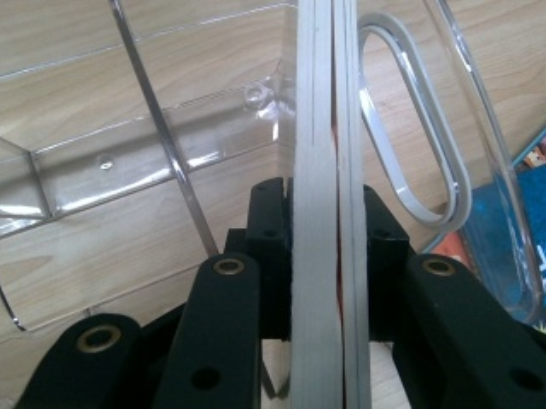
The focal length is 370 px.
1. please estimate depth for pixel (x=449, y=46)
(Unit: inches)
It's 3.9 in away.
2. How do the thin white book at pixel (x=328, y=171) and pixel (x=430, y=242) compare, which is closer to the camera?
The thin white book at pixel (x=328, y=171), by the look of it.
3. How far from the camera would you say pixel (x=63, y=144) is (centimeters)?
The depth is 22.0 cm.
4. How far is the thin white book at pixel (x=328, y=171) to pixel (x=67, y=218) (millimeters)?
Around 192 mm, point to point.
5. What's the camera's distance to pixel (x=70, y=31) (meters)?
About 0.225 m.
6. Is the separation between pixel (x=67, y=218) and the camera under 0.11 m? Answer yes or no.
no
